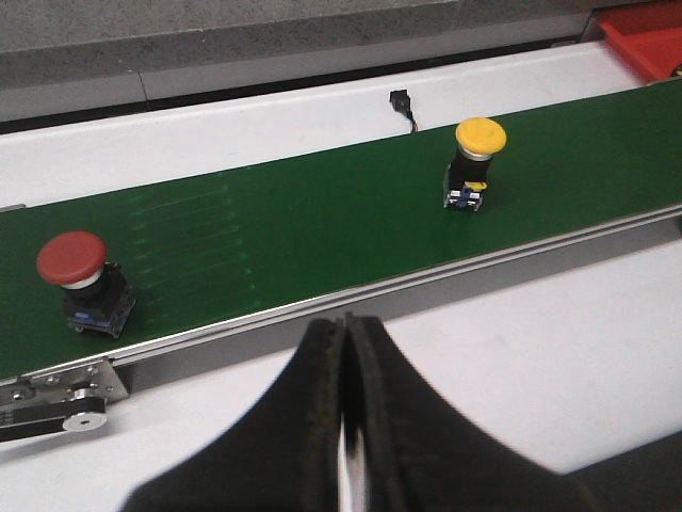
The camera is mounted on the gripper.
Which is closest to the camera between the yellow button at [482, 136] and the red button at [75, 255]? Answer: The red button, it seems.
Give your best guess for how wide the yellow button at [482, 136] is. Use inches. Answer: Somewhere near 1.4 in.
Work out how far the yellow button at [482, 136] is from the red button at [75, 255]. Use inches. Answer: My estimate is 11.3 in.
